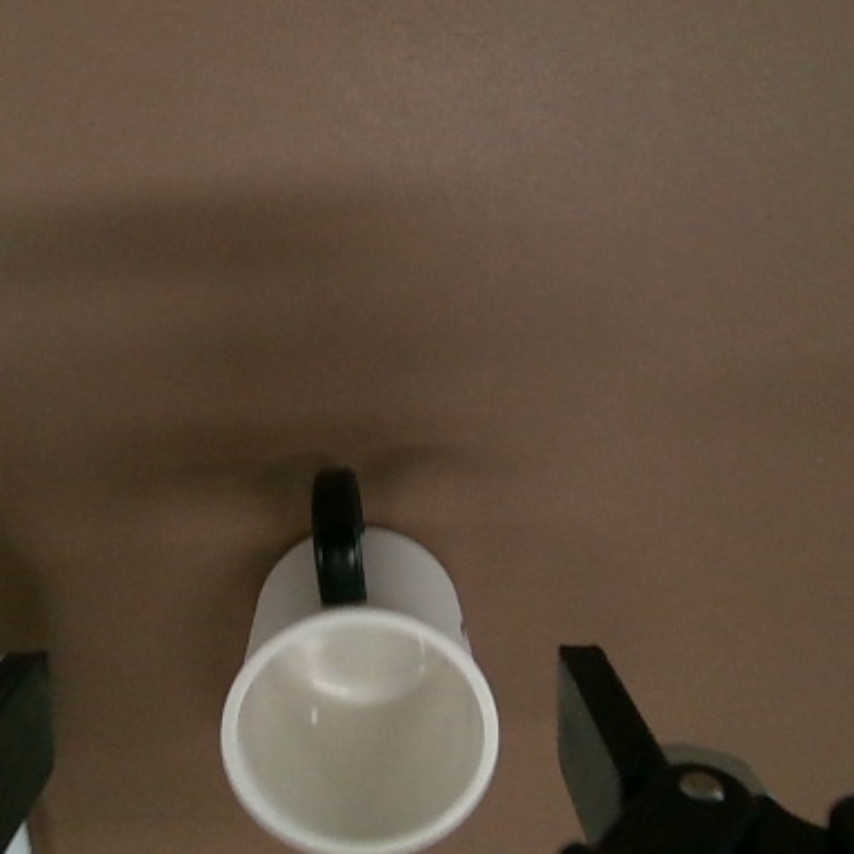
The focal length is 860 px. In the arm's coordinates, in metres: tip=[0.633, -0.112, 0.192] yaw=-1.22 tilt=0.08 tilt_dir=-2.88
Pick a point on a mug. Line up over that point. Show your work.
Mug: pixel (361, 721)
Going straight down, the gripper lands at: (333, 404)
Gap right in the picture ~ 0.010 m
Gap up in the picture ~ -0.139 m
Picture right, in the arm's axes = (cos(yaw), sin(yaw)) = (cos(-1.22), sin(-1.22)) = (0.344, -0.939)
Picture up, in the arm's axes = (-sin(yaw), cos(yaw)) = (0.939, 0.344)
Move = gap right * picture right + gap up * picture up = 0.010 * (0.344, -0.939) + (-0.139) * (0.939, 0.344) = (-0.127, -0.057) m
Target = tip + move = (0.633, -0.112) + (-0.127, -0.057) = (0.506, -0.169) m
Length of the move = sqrt((-0.127)**2 + (-0.057)**2) = 0.139 m
Lined up before the move (within 0.02 m)? 0.139 >= 0.02, so no
